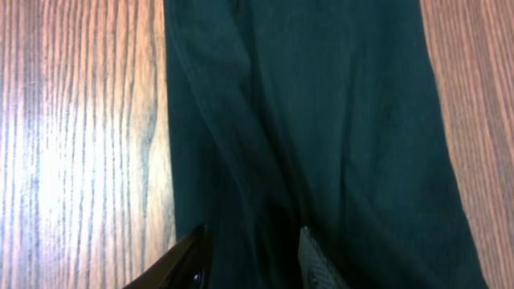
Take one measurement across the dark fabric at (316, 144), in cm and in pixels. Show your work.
Physical size ≈ 16.9 cm
Endpoints: (171, 144), (445, 144)
Size in the image = 445 - 171 = 274 px
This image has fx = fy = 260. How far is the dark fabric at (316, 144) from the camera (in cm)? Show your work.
Depth = focal length × physical size / size in the image = 260 × 16.9 / 274 = 16.0 cm
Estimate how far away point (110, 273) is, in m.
0.145
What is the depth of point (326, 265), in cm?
6.4
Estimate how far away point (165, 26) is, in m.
0.161
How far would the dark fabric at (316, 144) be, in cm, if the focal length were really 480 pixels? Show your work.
Depth = focal length × physical size / size in the image = 480 × 16.9 / 274 = 29.6 cm
